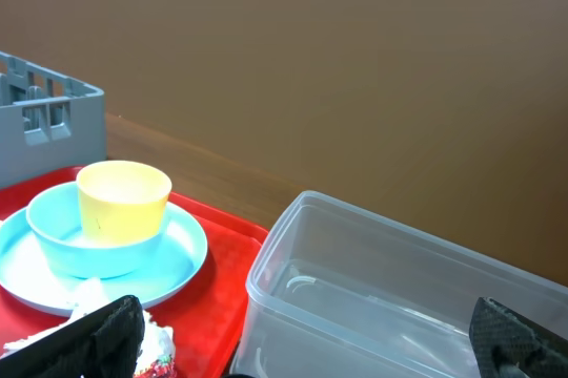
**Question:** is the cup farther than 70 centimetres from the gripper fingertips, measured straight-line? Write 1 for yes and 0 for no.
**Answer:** 0

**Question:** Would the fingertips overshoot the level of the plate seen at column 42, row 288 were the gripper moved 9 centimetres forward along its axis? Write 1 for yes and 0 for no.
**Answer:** 0

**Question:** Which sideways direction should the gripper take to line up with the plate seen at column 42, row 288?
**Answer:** Left

